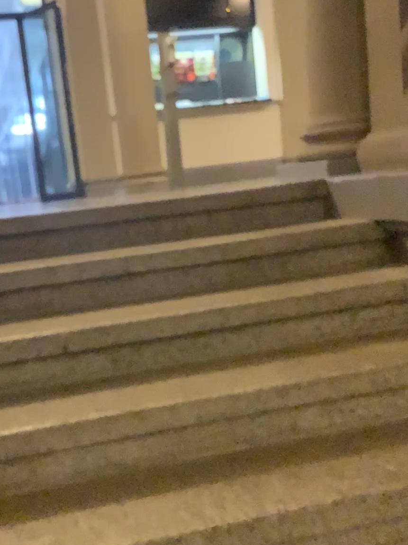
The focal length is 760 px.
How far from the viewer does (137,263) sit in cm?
250

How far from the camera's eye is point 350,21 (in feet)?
10.8

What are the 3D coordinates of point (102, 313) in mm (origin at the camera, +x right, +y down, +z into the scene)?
(-298, 119, 2211)

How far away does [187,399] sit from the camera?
1819 millimetres

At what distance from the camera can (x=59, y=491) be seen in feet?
5.56

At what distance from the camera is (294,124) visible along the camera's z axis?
3431 millimetres

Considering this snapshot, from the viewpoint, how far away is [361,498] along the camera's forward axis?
63.0 inches

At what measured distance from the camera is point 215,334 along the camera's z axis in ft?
7.17

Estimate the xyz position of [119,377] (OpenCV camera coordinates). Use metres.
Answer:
(-0.23, 0.28, 2.05)

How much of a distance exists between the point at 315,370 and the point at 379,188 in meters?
0.79

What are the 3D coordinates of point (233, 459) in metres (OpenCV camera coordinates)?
(0.07, 0.45, 1.81)

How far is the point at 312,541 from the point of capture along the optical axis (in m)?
1.58

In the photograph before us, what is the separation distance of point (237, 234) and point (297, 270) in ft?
0.85

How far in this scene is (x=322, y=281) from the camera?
2.33 m
